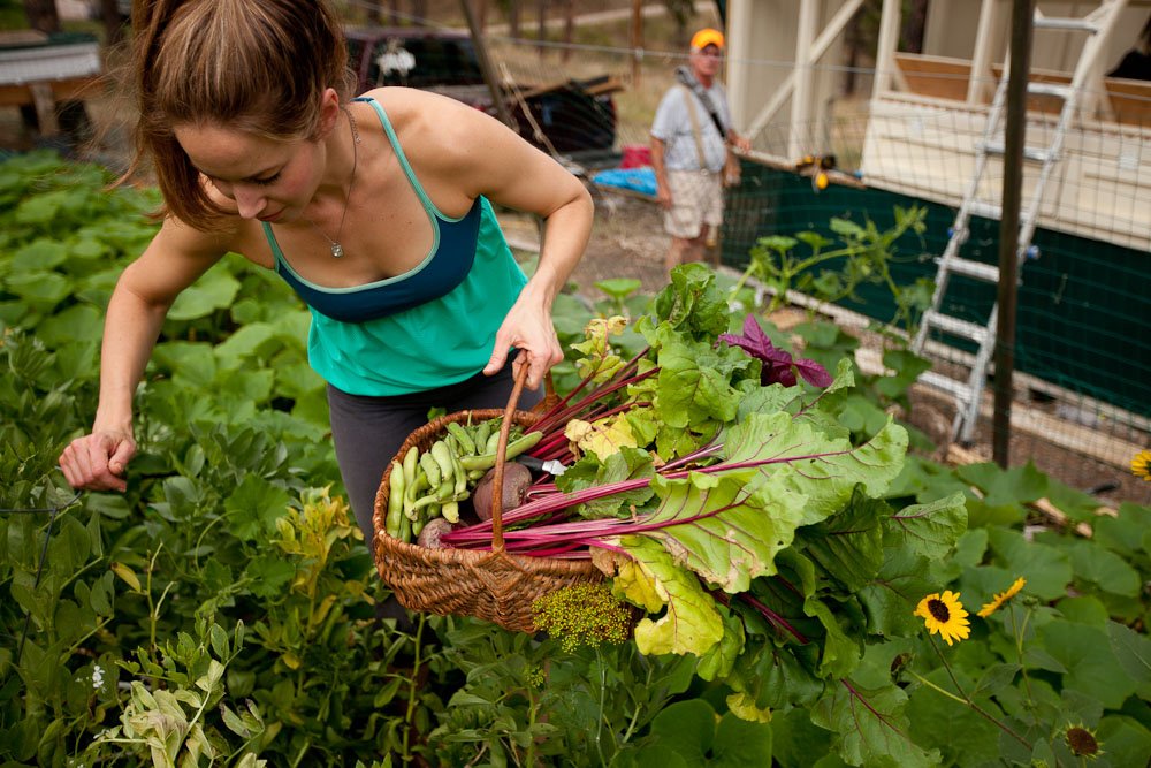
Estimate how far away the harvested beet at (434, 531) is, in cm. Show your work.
Edge pixels: (417, 544), (452, 525)
True span ≈ 6.5 cm
Span in the image = √((452 − 417)² + (544 − 525)²) = 40 px
Focal length ≈ 930 px
Distance from the camera = focal length × true span ÷ span in the image = 930 × 6.5 ÷ 40 = 151.1 cm
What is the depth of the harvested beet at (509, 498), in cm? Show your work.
Edge pixels: (472, 501), (531, 476)
True span ≈ 10.9 cm
Span in the image = √((531 − 472)² + (501 − 476)²) = 64 px
Distance from the camera = focal length × true span ÷ span in the image = 930 × 10.9 ÷ 64 = 158.4 cm
